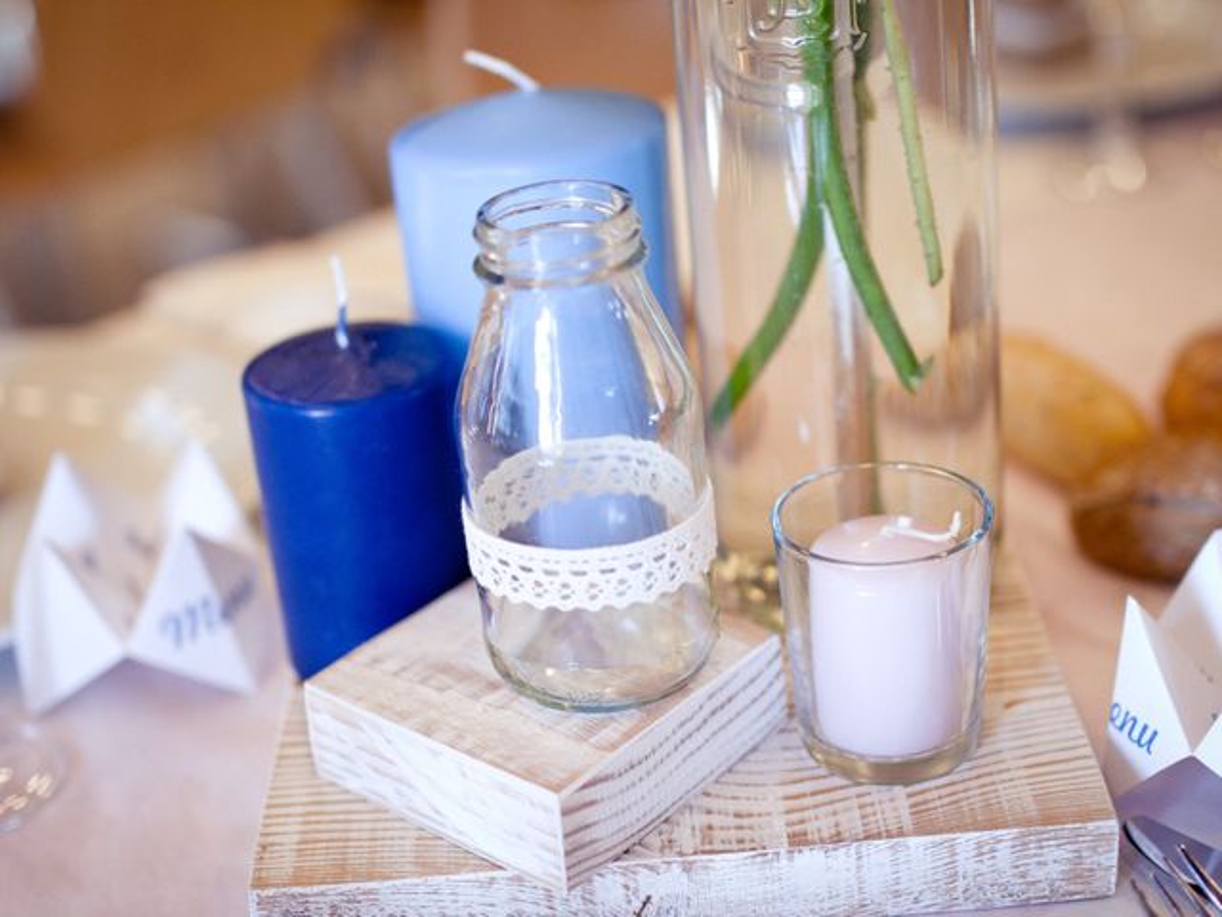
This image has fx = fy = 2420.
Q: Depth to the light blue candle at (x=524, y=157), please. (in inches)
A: around 26.5 in
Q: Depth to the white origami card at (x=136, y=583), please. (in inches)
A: around 29.7 in
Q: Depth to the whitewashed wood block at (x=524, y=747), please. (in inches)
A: around 24.1 in
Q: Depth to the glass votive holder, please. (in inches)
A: around 24.0 in
